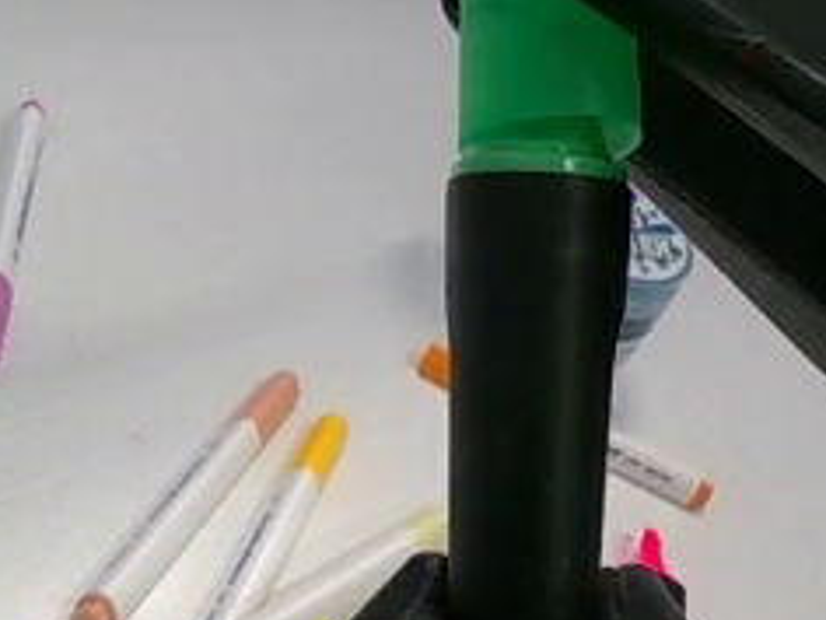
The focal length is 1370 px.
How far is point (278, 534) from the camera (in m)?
0.416
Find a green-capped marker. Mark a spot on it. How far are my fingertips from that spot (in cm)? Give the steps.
Where the fingertips would meet: at (530, 585), depth ~ 14.9 cm
Green-capped marker: at (547, 75), depth ~ 11.8 cm
Forward = object depth - fingertip depth = 11.8 - 14.9 = -3.1 cm
Right of the fingertips ~ 0.3 cm
Down from the fingertips ~ -4.7 cm
Total distance = sqrt(forward**2 + right**2 + down**2) = sqrt((-3.1)**2 + 0.3**2 + (-4.7)**2) = 5.6 cm
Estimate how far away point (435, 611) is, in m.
0.126
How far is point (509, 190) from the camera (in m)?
0.118
